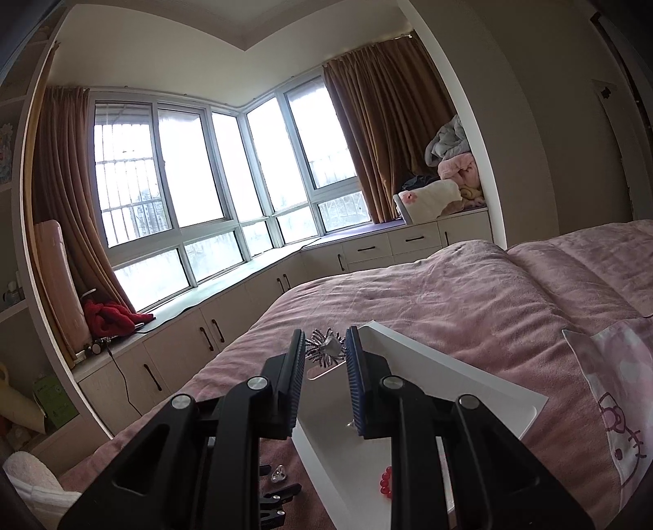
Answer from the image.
[request] How far away does the spot at pixel x=338, y=65 sit from the point where this was shot? Say it as you would aloud.
[reply] One hundred seventy-eight centimetres.
[request] So how far away from us is the spot at pixel x=123, y=264 in this picture? Say it as you would aloud.
[reply] One hundred twenty-two centimetres.
[request] Pick the nearer of the spot at pixel x=497, y=178 and the spot at pixel x=403, y=104.
[reply] The spot at pixel x=497, y=178.
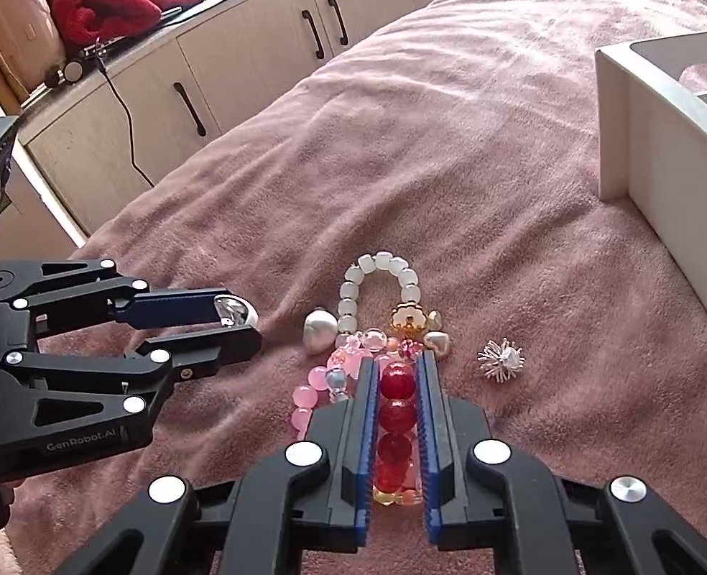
[request] How far away does the spot at pixel x=478, y=531 sit from the point where this was shot? Say it as you would aloud.
[reply] Six centimetres.
[request] So how far away from us is the spot at pixel x=339, y=515 in this picture? Say it as you would aloud.
[reply] Seven centimetres.
[request] Pick the nearer of the spot at pixel x=342, y=366 and the spot at pixel x=369, y=422.
[reply] The spot at pixel x=369, y=422.
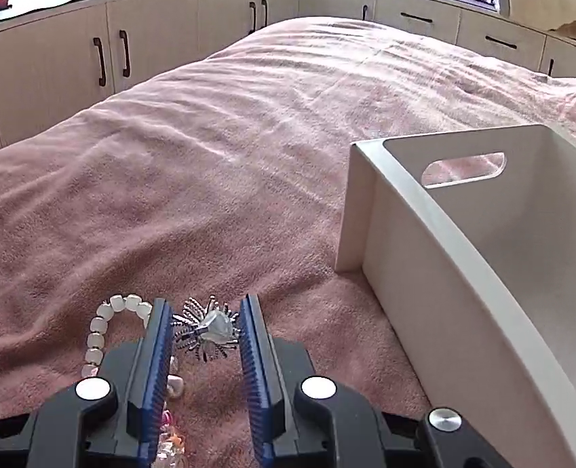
[request] How far away does the spot at pixel x=161, y=184 sit from the point where this was shot? Say it as you would aloud.
[reply] Thirty-three centimetres.
[request] So how far away from us is the spot at pixel x=406, y=321 in this picture? Say it as you would aloud.
[reply] Twenty-three centimetres.
[request] Pick the nearer of the spot at pixel x=164, y=89 and the spot at pixel x=190, y=417.
[reply] The spot at pixel x=190, y=417.
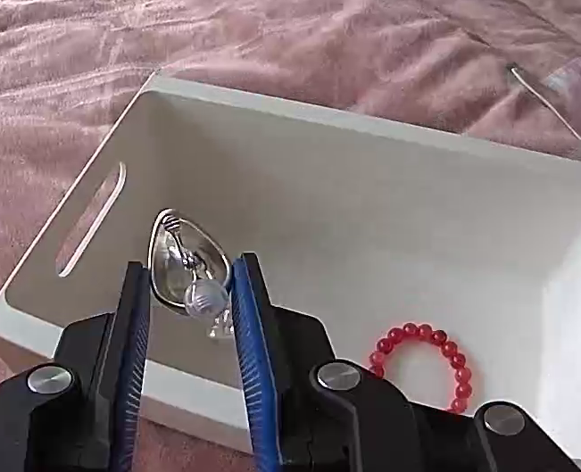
[request] How far away does the spot at pixel x=352, y=169 sit from the point where this was shot? Say it as you would aloud.
[reply] Thirty-one centimetres.
[request] So how far away from us is the spot at pixel x=214, y=406 in this picture? Say it as you would aloud.
[reply] Twenty centimetres.
[request] Pick the nearer of the spot at pixel x=547, y=29 and the spot at pixel x=66, y=282.
[reply] The spot at pixel x=66, y=282.
